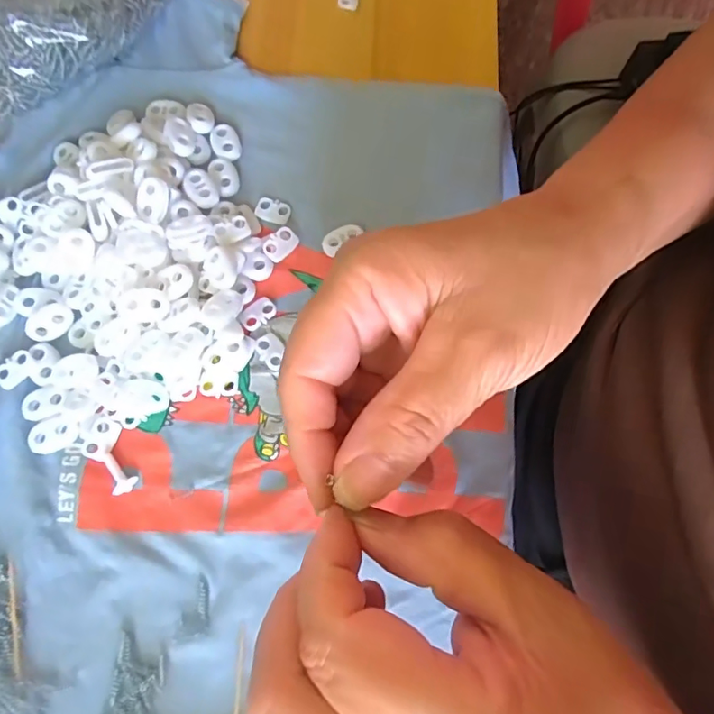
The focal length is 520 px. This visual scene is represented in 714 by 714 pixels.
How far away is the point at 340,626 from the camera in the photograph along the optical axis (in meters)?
0.120

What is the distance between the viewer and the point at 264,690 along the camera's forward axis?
12.1cm

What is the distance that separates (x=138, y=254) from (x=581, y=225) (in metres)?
0.192

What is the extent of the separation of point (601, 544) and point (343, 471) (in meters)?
0.176

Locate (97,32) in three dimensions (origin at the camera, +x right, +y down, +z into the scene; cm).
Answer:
(-13.6, -17.0, 27.3)

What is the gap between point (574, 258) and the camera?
152mm

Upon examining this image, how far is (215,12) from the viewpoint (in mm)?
312

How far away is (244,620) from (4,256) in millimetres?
209

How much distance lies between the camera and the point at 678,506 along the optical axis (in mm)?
225

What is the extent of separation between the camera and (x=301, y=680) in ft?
0.401

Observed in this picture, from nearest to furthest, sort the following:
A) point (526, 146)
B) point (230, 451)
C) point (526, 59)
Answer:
point (230, 451)
point (526, 146)
point (526, 59)

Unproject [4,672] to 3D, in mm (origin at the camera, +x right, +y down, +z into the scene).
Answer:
(-144, 129, 213)

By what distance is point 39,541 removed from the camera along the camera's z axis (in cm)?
22.6

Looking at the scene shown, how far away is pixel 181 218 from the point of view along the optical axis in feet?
0.847

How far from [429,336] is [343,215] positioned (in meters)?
0.148

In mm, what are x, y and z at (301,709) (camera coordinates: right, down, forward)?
(-13, 80, 118)

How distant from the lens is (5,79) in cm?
27.7

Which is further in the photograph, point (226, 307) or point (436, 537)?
point (226, 307)

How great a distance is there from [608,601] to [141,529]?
219mm

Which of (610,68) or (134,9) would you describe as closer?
(134,9)

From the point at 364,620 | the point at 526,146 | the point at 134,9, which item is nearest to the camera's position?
the point at 364,620

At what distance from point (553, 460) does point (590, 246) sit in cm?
17.0
